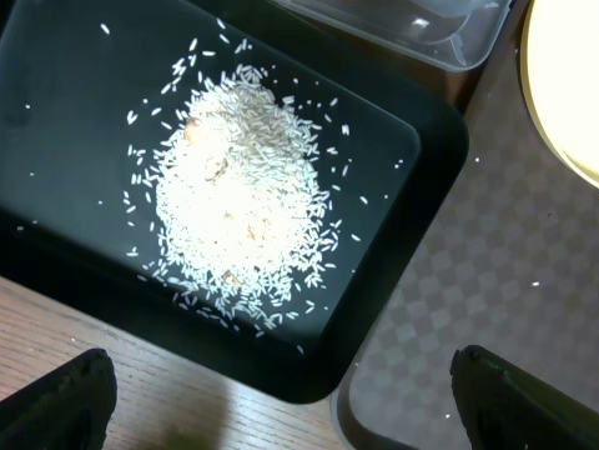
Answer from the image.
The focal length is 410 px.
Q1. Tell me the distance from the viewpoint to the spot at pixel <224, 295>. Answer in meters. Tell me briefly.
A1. The estimated depth of the spot at pixel <224, 295> from the camera is 0.257 metres.

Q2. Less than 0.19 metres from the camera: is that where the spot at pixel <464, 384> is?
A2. Yes

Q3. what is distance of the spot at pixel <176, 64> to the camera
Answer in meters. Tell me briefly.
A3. Seen from the camera, the spot at pixel <176, 64> lies at a depth of 0.233 metres.

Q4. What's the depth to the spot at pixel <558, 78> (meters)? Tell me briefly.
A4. Looking through the camera, the spot at pixel <558, 78> is about 0.252 metres away.

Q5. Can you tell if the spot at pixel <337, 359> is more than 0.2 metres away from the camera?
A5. Yes

